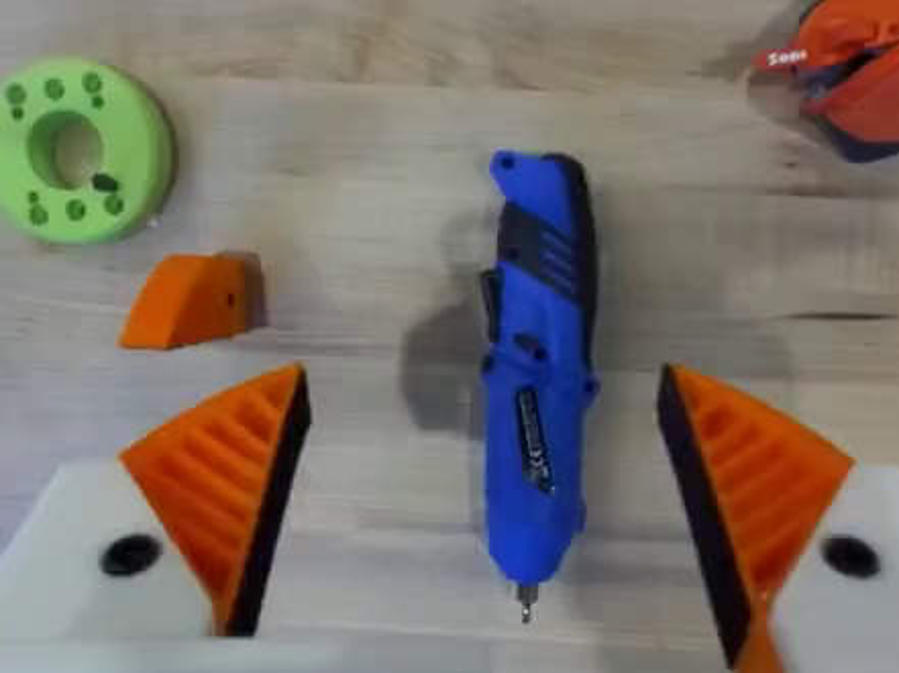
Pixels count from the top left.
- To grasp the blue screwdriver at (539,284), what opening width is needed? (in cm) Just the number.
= 5.3
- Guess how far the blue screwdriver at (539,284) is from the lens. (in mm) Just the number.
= 338
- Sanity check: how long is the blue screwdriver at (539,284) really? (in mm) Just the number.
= 197
